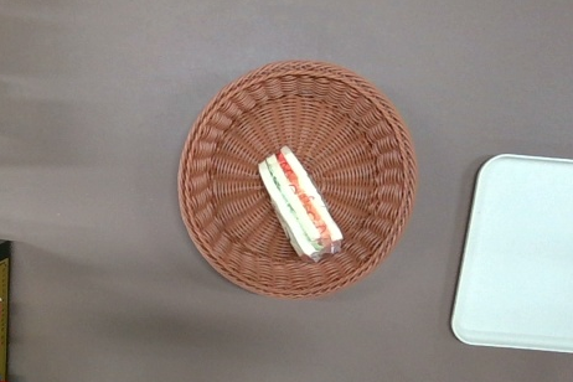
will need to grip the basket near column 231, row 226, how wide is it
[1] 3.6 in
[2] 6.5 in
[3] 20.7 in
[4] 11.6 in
4
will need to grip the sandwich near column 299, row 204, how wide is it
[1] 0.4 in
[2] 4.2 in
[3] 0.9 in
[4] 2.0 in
4
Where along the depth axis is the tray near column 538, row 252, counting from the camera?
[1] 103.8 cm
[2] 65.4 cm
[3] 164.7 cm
2
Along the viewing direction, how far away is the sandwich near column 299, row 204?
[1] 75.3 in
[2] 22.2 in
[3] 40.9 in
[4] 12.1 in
2
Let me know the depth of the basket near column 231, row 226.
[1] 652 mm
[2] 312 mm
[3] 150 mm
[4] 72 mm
1
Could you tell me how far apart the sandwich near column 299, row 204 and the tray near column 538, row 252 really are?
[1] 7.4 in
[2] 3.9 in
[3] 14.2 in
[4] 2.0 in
3
